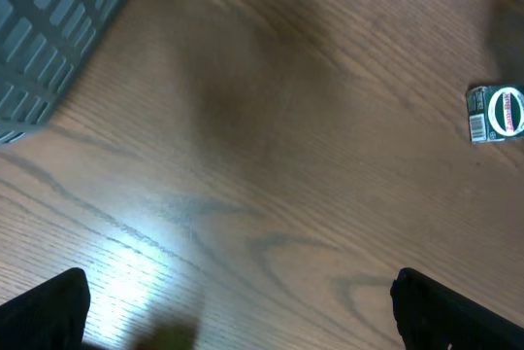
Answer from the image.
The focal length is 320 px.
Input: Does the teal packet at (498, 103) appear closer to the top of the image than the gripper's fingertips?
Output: Yes
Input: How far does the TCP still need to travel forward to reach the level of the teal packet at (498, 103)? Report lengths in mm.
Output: About 286 mm
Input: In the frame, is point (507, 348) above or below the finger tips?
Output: Below
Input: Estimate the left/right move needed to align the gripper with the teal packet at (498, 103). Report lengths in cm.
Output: 29.7 cm to the right
